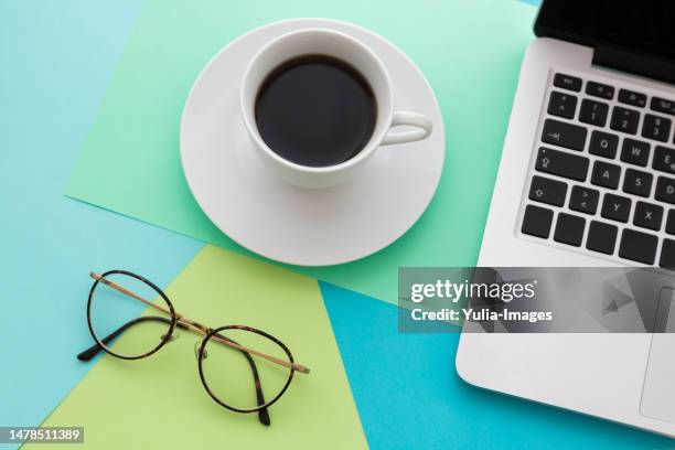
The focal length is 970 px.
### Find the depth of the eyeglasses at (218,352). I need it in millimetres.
570 millimetres

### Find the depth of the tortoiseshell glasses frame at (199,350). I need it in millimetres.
566 millimetres

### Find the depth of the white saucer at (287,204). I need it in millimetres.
551 millimetres

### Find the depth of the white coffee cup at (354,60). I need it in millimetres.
531 millimetres

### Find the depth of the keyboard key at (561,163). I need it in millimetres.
557 millimetres

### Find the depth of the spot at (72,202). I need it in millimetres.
576 millimetres

